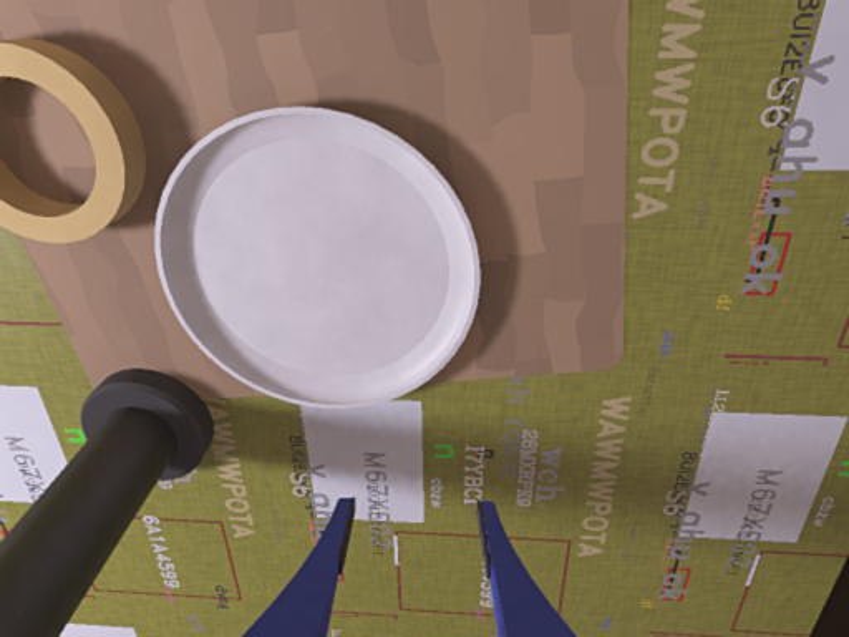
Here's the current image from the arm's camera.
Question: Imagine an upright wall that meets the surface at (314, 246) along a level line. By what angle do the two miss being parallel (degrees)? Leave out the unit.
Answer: 90

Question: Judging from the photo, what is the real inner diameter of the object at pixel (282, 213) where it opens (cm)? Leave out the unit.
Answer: 18.9

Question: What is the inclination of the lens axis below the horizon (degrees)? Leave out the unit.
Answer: 61

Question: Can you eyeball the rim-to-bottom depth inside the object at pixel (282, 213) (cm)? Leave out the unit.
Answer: 1.2

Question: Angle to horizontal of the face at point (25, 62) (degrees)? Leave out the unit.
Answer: 0

